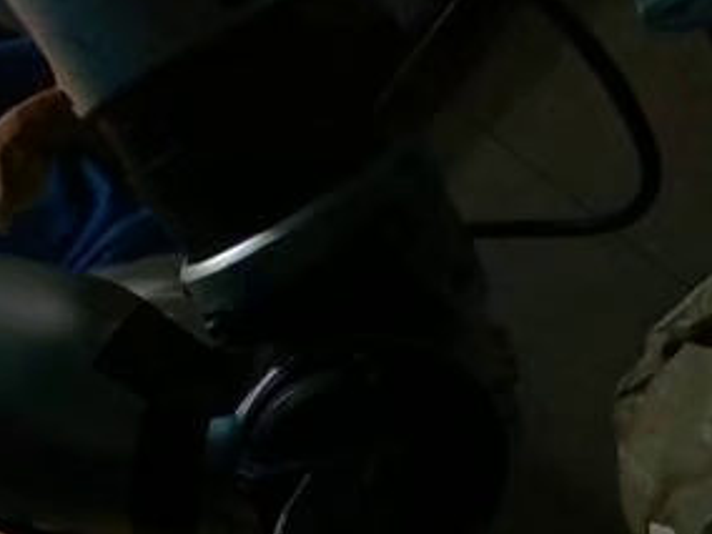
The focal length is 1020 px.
**Question:** Tell me the distance from the viewpoint to the spot at pixel (x=78, y=457).
1: 0.149 m
2: 0.423 m
3: 0.251 m
**Answer:** 3

**Question:** Between the spot at pixel (x=119, y=16) and the spot at pixel (x=272, y=241), what's the distance?
1: 0.037 m
2: 0.016 m
3: 0.024 m
4: 0.057 m
**Answer:** 4

**Question:** Where along the depth axis is the spot at pixel (x=389, y=169), counting from the camera?
1: 0.142 m
2: 0.240 m
**Answer:** 2

**Question:** Nearer to camera: the spot at pixel (x=640, y=437), or the spot at pixel (x=119, y=16)?
1: the spot at pixel (x=119, y=16)
2: the spot at pixel (x=640, y=437)
**Answer:** 1

**Question:** What distance separates the spot at pixel (x=78, y=457) from the spot at pixel (x=146, y=23)?
1: 0.053 m
2: 0.102 m
**Answer:** 2

